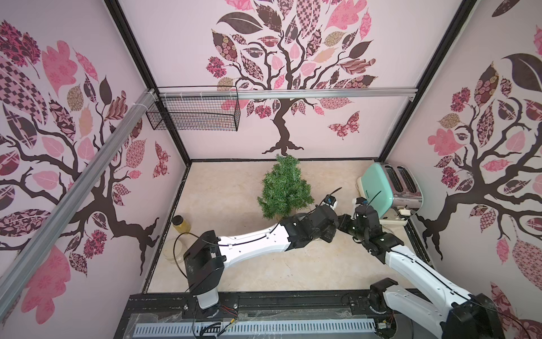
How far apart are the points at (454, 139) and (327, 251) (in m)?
0.660
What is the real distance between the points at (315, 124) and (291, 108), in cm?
16.7
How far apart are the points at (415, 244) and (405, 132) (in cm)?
56.8
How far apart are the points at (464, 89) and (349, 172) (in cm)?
58.8
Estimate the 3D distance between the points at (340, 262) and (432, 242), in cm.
42.2
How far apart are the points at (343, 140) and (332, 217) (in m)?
0.763
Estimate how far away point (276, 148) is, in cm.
122.8
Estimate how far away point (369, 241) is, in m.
0.630
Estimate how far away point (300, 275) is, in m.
0.823
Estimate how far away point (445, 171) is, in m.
0.821
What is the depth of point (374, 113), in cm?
108.1
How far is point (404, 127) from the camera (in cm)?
107.5
